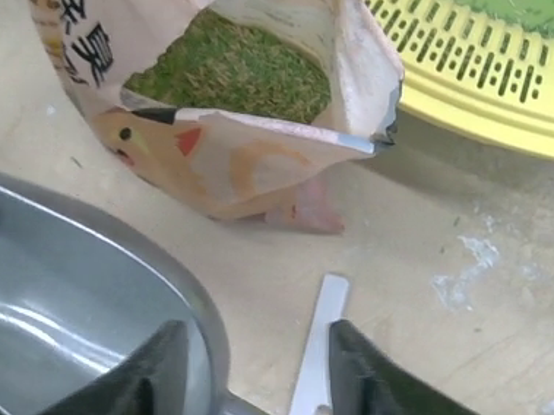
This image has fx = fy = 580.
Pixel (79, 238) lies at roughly 6.9 inches from the camera.
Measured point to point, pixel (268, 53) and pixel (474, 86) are 5.1 inches apart.
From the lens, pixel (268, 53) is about 14.9 inches away.
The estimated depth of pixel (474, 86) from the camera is 14.0 inches.
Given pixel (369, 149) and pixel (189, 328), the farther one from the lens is pixel (369, 149).
